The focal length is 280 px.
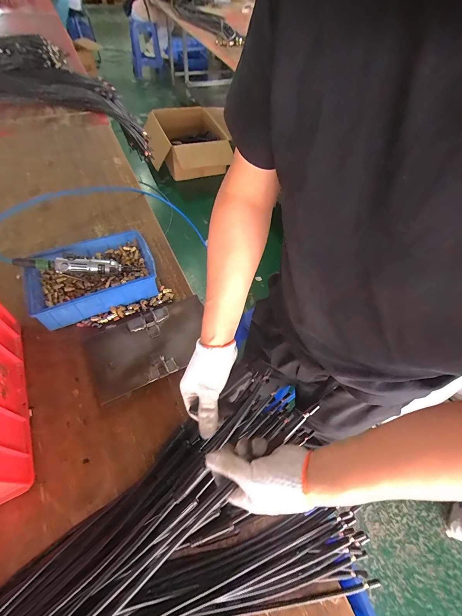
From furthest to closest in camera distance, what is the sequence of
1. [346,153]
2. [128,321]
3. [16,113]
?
1. [16,113]
2. [128,321]
3. [346,153]

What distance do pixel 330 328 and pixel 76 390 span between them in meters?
0.546

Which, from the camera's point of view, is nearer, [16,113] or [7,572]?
[7,572]

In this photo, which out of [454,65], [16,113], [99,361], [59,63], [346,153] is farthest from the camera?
[59,63]

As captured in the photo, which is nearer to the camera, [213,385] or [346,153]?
[346,153]

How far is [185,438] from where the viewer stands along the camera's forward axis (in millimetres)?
514

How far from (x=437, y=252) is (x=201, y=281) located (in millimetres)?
1625

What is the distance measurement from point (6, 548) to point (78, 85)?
1876 millimetres

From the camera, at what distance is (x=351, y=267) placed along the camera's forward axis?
0.923 ft

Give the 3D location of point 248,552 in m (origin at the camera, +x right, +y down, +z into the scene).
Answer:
(0.028, 0.395, 0.446)

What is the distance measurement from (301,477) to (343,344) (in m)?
0.170

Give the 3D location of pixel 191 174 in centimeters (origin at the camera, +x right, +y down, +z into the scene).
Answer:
(-36.4, -122.5, 253.6)

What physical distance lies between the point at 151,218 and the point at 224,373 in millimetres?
722

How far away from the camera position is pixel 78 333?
677 mm

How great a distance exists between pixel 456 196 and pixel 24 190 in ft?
4.748

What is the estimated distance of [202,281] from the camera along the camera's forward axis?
70.50 inches

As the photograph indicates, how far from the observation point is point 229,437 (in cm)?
47.2

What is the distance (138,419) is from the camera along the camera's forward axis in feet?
1.975

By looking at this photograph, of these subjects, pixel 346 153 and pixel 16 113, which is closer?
pixel 346 153

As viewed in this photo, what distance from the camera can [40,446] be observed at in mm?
523

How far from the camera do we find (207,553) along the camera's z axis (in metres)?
0.450

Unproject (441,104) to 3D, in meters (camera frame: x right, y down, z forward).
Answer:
(0.131, -0.127, 0.172)

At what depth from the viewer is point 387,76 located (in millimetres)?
190
